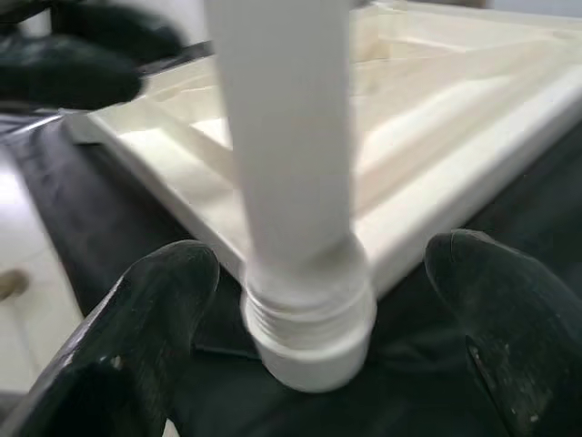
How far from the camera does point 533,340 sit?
0.210 feet

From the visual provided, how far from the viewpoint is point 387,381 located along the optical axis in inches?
5.07

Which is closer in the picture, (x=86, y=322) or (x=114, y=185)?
(x=86, y=322)

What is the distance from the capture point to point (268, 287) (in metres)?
0.10

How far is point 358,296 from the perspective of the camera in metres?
0.11

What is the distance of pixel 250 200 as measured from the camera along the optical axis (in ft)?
0.30

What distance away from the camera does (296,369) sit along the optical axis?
12.1cm

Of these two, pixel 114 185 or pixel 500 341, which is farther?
pixel 114 185

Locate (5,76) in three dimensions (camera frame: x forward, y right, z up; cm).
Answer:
(12.8, -10.0, 4.8)

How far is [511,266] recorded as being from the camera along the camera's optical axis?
72mm

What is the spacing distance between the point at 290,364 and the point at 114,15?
17.3 centimetres

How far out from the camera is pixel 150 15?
174 millimetres

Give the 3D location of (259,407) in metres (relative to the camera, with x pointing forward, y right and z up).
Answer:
(0.126, -0.011, -0.066)

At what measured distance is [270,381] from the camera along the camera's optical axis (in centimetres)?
13.3

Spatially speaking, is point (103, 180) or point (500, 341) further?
point (103, 180)

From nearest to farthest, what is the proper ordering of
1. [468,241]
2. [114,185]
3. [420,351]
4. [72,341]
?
[72,341]
[468,241]
[420,351]
[114,185]

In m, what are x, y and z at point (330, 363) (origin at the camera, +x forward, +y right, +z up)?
(0.120, 0.013, -0.049)

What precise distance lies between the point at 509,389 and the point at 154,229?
18.9 cm

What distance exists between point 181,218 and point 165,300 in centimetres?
14.2

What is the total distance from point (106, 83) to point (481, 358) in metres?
0.15

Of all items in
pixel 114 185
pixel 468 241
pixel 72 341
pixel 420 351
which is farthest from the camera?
pixel 114 185

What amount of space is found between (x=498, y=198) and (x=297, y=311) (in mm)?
149

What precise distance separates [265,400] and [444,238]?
0.273ft
